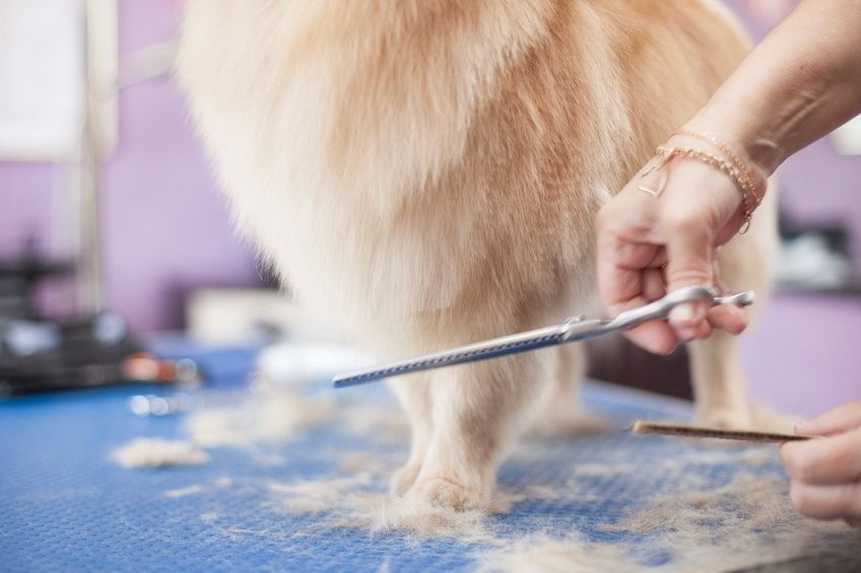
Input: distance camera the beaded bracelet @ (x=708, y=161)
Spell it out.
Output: five hundred thirty-nine millimetres
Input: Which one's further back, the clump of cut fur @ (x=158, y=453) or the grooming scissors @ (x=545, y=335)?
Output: the clump of cut fur
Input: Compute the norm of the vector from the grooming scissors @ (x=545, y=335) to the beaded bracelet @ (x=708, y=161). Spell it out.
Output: one hundred five millimetres
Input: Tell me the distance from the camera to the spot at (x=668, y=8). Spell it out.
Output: seven hundred twenty-five millimetres
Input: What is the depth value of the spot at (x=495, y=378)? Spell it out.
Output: six hundred fifty-two millimetres
